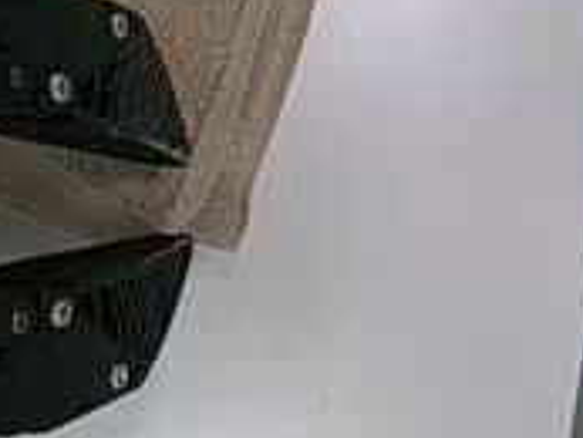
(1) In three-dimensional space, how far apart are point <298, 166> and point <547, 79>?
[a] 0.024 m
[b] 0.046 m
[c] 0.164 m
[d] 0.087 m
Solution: c
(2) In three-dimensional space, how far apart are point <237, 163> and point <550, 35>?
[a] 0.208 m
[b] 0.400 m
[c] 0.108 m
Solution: a
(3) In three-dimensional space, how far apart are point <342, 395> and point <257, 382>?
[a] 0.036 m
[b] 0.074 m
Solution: a
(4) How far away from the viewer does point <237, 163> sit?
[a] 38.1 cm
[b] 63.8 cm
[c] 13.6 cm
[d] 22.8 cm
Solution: d
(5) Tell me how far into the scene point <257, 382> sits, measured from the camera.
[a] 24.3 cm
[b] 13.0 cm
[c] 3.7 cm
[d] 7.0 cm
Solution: a
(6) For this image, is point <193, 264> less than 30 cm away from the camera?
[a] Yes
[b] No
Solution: a
